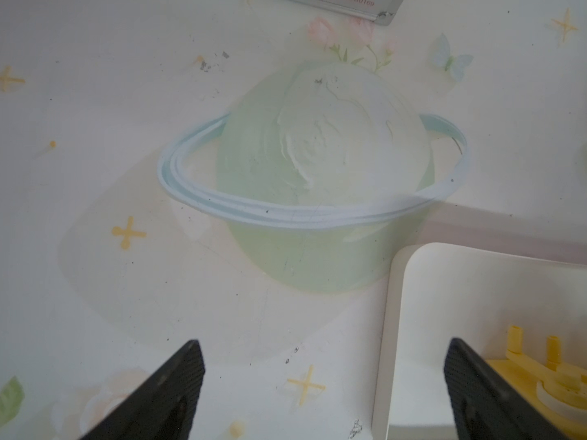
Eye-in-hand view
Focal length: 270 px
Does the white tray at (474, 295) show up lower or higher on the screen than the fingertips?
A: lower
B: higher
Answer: B
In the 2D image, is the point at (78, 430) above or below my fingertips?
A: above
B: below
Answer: B
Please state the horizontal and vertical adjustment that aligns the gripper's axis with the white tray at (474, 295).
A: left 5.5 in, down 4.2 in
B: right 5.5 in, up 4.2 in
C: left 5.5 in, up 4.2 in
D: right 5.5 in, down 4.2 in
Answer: D
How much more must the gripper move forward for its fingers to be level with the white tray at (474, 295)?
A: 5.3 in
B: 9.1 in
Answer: A
